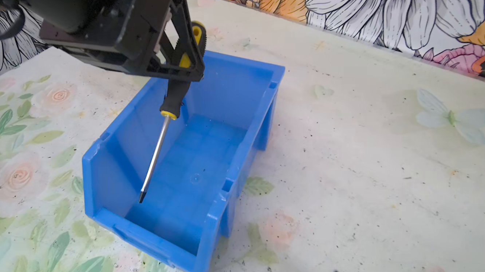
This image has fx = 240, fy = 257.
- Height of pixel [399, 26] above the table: 28mm
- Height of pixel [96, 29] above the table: 238mm
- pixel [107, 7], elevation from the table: 244mm
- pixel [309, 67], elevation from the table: 0mm
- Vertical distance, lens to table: 300mm
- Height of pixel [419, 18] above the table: 47mm
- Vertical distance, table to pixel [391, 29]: 19mm
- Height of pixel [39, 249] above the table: 0mm
